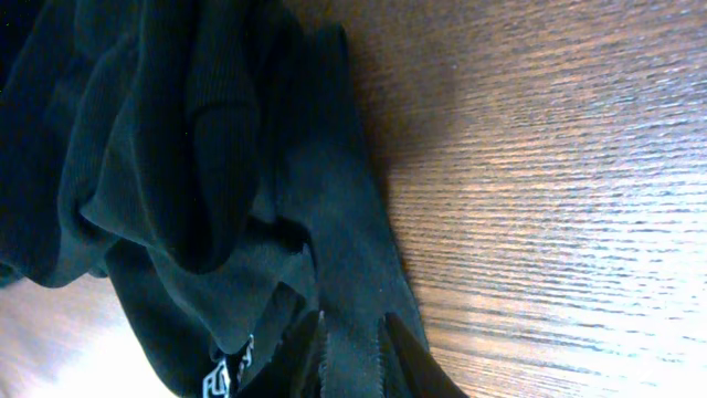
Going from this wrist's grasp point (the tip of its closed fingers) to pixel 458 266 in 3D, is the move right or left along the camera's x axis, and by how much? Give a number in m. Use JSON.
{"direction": "right", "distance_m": 0.038}

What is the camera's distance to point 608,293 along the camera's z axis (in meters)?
0.10

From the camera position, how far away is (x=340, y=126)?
0.395 feet

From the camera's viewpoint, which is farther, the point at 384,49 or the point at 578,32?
the point at 384,49

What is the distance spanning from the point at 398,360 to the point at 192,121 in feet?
0.22

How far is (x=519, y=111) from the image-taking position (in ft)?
0.33

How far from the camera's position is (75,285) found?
0.32 meters

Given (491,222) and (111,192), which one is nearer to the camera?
(111,192)

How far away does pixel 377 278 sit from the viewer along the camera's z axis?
0.14 m

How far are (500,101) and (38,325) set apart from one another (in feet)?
1.87

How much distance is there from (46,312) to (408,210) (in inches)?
18.33

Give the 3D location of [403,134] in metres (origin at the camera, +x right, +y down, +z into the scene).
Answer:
(0.018, -0.021, 0.118)

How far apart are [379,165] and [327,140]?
2.0 cm

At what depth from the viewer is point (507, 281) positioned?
4.67 inches

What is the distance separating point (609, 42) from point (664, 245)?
55 mm

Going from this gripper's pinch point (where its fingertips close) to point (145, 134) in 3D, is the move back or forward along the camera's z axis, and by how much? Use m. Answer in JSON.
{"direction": "back", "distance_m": 0.017}

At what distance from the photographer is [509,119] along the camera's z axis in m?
0.10

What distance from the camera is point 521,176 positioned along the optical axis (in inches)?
4.13

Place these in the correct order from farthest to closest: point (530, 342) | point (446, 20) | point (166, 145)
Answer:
point (530, 342) → point (446, 20) → point (166, 145)

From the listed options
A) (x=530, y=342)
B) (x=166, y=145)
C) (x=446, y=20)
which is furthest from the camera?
(x=530, y=342)

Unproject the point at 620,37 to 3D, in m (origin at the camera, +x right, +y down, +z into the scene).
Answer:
(0.064, -0.038, 0.084)

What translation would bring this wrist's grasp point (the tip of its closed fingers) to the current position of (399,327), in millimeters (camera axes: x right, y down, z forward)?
(11, -5, -13)

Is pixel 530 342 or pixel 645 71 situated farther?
pixel 530 342

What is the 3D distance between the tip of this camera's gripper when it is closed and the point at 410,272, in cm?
4.8

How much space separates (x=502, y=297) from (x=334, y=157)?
0.246ft

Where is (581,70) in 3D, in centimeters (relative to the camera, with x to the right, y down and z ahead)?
(5.8, -3.2, 8.9)

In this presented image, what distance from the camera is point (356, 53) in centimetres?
11.6
